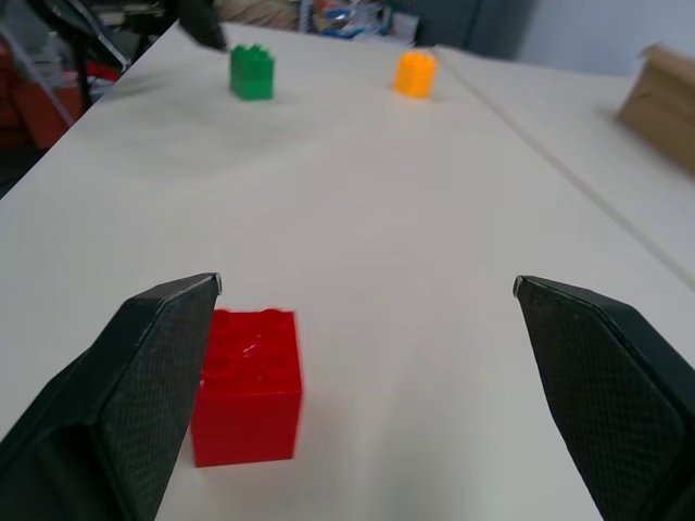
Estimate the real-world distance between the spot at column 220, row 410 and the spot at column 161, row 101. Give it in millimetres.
That's roughly 321 mm.

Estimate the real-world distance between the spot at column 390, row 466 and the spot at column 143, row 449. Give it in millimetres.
That's roughly 99 mm.

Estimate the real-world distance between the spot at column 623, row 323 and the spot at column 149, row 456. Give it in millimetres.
That's roughly 78 mm.

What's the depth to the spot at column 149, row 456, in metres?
Depth: 0.064 m.

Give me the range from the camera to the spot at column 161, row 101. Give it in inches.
Around 14.1 in.

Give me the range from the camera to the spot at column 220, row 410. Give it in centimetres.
I'd estimate 11.7 cm.

